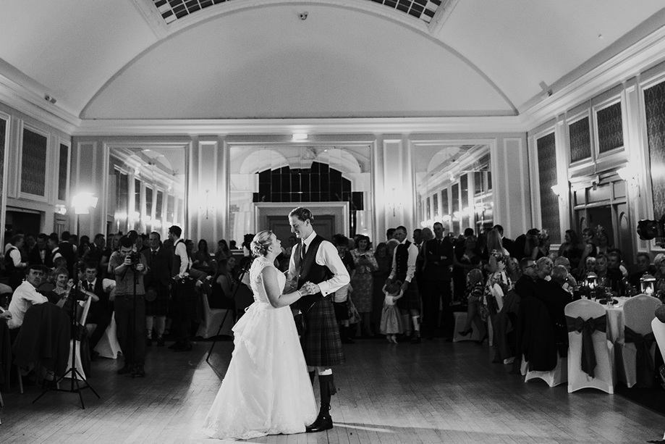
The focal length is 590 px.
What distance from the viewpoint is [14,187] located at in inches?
377

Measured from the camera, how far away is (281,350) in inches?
157

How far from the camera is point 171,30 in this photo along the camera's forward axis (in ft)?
37.6

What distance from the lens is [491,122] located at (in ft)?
40.3

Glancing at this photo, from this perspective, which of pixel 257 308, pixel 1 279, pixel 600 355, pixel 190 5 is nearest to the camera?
pixel 257 308

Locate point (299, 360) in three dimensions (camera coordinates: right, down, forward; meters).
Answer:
(-0.22, 0.95, 4.04)

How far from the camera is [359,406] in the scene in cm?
481

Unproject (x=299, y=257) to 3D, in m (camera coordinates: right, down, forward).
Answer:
(-0.24, 0.26, 4.27)

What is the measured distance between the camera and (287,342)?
401 centimetres

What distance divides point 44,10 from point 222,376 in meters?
6.33

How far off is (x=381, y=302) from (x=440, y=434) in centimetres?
459

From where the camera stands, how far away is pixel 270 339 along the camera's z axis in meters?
3.98

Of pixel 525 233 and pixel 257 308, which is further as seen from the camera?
pixel 525 233

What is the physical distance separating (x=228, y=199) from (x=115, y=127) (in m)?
2.72

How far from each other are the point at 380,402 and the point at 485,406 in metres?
0.85

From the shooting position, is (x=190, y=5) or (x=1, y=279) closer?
(x=1, y=279)

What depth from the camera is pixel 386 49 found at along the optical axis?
1182cm

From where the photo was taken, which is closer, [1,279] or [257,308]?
[257,308]

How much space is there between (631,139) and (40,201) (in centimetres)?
981

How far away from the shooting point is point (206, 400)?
5.01 metres

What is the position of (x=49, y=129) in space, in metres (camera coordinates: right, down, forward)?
(-5.31, -1.74, 11.05)

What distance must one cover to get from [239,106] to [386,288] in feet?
19.6

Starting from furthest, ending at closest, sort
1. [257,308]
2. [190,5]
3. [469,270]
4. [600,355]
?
[190,5]
[469,270]
[600,355]
[257,308]
